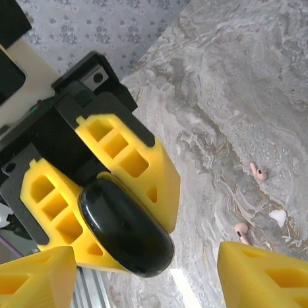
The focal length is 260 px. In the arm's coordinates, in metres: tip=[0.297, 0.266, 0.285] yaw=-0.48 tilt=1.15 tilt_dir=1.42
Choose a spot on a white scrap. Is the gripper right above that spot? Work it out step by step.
White scrap: pixel (277, 216)
Spot straight below the gripper: (146, 255)
Offset right in the picture ≈ 0.010 m
Offset up in the picture ≈ 0.093 m
Picture right, in the arm's axes = (cos(yaw), sin(yaw)) = (cos(-0.48), sin(-0.48)) = (0.887, -0.462)
Picture up, in the arm's axes = (-sin(yaw), cos(yaw)) = (0.462, 0.887)
Move = offset right × picture right + offset up × picture up = 0.010 × (0.887, -0.462) + 0.093 × (0.462, 0.887) = (0.052, 0.078) m
Goal = tip + move = (0.297, 0.266) + (0.052, 0.078) = (0.349, 0.344) m
Distance to move = √(0.052² + 0.078²) = 0.094 m
Lined up (within 0.02 m)? 0.094 ≥ 0.02, so no
